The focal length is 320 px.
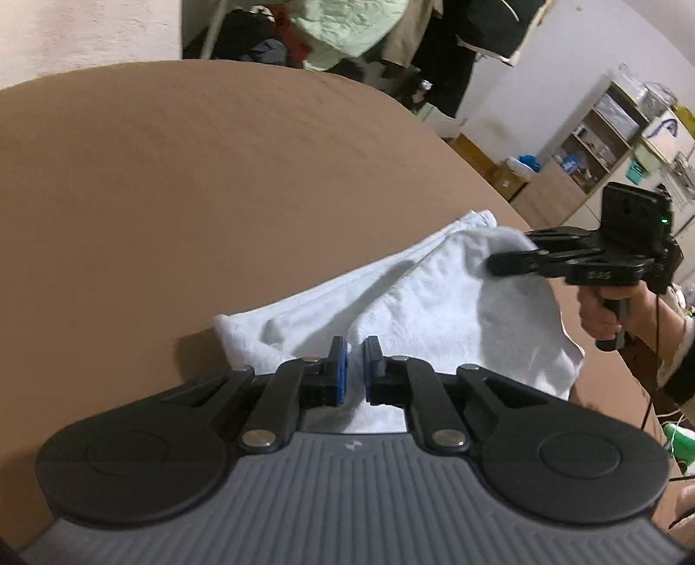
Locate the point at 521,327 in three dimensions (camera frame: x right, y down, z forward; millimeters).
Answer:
(136, 44, 234)

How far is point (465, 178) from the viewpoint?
53.8 cm

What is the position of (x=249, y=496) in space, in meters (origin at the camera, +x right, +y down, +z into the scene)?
(-0.018, 0.039, 0.045)

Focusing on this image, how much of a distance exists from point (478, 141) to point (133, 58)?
284.2cm

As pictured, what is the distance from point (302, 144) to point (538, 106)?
275.5 cm

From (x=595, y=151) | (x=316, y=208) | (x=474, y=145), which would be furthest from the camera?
(x=474, y=145)

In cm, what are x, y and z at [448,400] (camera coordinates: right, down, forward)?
(2.4, 3.3, 7.6)

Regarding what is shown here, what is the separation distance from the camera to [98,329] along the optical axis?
0.411 feet

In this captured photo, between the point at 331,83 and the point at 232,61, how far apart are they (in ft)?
0.620

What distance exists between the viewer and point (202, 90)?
11.92 inches

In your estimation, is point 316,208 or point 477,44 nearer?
point 316,208

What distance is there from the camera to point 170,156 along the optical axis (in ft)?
0.726

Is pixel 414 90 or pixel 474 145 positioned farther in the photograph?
pixel 474 145

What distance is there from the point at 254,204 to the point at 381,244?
0.114 m

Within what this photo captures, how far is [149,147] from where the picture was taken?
214 millimetres

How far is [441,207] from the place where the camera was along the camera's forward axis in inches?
15.58

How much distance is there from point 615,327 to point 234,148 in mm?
416

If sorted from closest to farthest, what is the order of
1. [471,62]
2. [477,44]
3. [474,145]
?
1. [477,44]
2. [471,62]
3. [474,145]

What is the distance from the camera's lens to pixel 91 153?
18.0 cm

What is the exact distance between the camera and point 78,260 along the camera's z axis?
137 millimetres

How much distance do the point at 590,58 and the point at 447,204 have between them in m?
2.750

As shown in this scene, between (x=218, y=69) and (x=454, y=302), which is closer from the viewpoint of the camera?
(x=454, y=302)

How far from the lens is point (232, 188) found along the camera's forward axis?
0.769 feet
